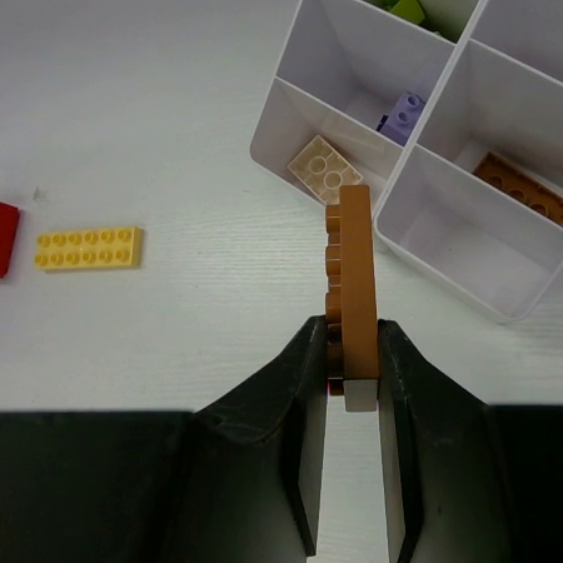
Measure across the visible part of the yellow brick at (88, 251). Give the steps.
True size ≈ 3.2 cm
Edges: (88, 229), (89, 268)
Size in pixels = √((89 − 88)² + (268 − 229)²) = 39 px
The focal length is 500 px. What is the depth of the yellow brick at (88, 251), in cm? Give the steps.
Distance from the camera = focal length × true size ÷ size in pixels = 500 × 3.2 ÷ 39 = 41.0 cm
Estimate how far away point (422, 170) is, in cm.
27.9
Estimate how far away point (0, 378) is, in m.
0.402
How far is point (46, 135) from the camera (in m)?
0.441
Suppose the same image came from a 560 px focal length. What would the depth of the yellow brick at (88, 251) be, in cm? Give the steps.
Distance from the camera = focal length × true size ÷ size in pixels = 560 × 3.2 ÷ 39 = 45.9 cm
